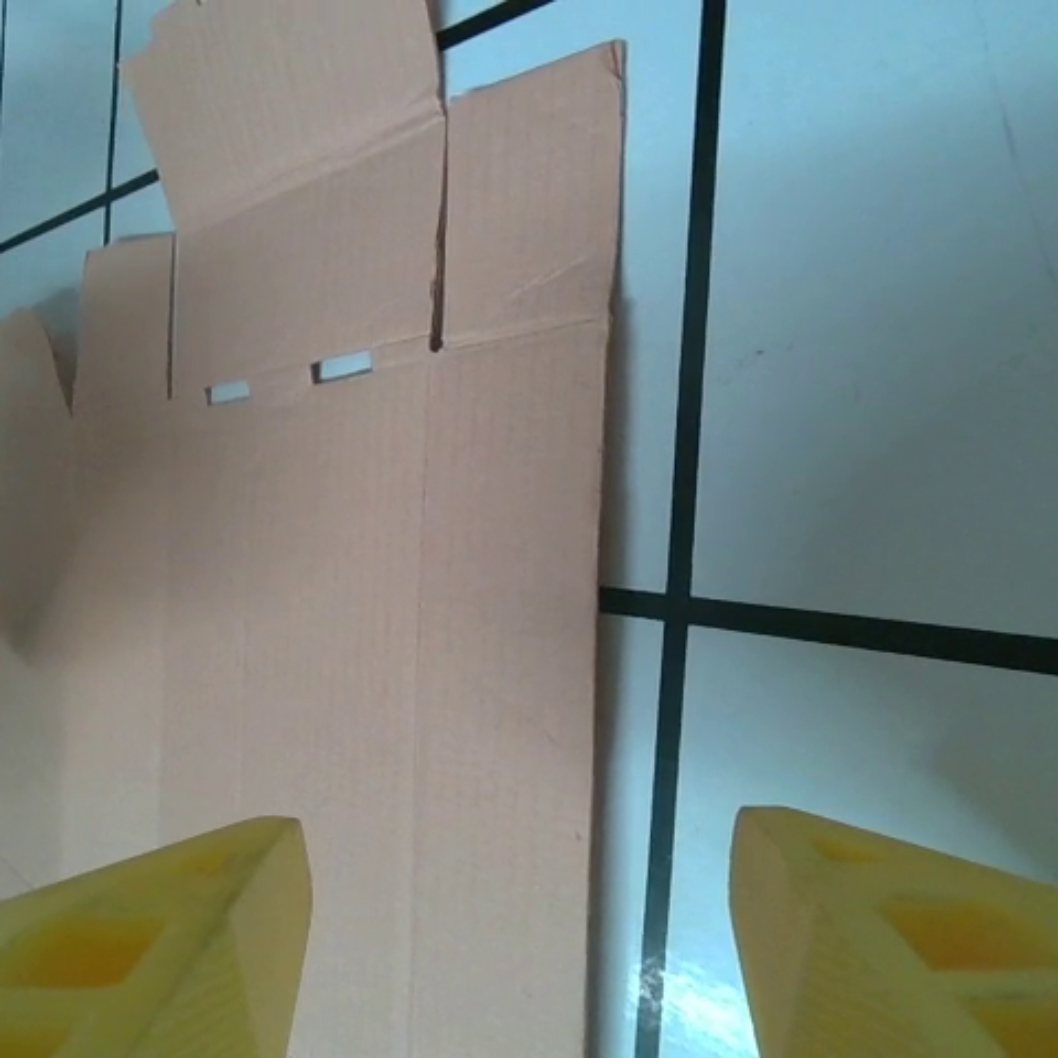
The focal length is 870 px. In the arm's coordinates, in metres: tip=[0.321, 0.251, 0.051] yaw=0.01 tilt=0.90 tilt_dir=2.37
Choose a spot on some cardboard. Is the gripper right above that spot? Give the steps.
Cardboard: at (305, 600)
Going straight down, the gripper lands at: (704, 805)
Error right in the image ≈ -0.092 m
Error up in the image ≈ 0.033 m
Image right, in the arm's axes = (cos(yaw), sin(yaw)) = (cos(0.01), sin(0.01)) = (1.000, 0.010)
Image up, in the arm's axes = (-sin(yaw), cos(yaw)) = (-0.010, 1.000)
Move = error right × image right + error up × image up = -0.092 × (1.000, 0.010) + 0.033 × (-0.010, 1.000) = (-0.092, 0.032) m
Goal = tip + move = (0.321, 0.251) + (-0.092, 0.032) = (0.229, 0.283) m
Distance to move = √((-0.092)² + 0.032²) = 0.097 m
Lined up (within 0.02 m)? 0.097 ≥ 0.02, so no
